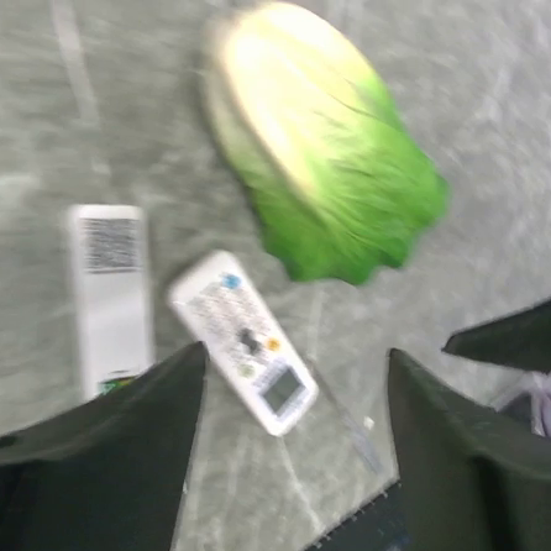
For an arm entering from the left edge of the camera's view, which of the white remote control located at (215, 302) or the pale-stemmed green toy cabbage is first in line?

the white remote control

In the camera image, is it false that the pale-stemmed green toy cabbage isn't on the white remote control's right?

yes

